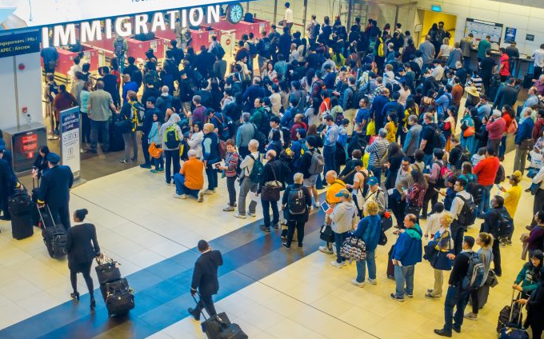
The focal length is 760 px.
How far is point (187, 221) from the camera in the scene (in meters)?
13.1

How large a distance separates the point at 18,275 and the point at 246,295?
3311 millimetres

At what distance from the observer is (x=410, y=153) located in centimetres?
1500

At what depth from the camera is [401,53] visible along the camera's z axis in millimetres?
24410

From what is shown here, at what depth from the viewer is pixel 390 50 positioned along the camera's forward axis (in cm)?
2259

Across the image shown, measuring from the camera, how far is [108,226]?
499 inches

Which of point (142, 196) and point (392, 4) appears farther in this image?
point (392, 4)

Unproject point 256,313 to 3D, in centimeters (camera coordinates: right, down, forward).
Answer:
(-21, 197, 1044)

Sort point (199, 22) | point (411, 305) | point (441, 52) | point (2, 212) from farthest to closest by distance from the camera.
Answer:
point (441, 52)
point (199, 22)
point (2, 212)
point (411, 305)

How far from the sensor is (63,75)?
21234 mm

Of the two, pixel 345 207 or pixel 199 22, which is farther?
pixel 199 22

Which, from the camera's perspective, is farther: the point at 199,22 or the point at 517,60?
the point at 517,60

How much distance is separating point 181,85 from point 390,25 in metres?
11.1

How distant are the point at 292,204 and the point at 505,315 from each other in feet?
11.6

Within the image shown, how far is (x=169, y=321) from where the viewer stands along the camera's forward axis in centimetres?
1006

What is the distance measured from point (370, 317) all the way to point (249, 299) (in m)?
1.70

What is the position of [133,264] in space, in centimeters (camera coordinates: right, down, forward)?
(-210, 144, 1151)

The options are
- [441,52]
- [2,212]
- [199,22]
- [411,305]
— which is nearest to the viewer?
[411,305]

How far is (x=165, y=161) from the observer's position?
14.6 metres

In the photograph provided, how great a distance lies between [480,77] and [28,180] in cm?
1186

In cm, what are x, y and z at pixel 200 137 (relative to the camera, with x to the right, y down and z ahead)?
(-128, -58, 1366)

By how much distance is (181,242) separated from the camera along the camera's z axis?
12.3 meters

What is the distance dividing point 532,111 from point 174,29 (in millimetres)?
12584
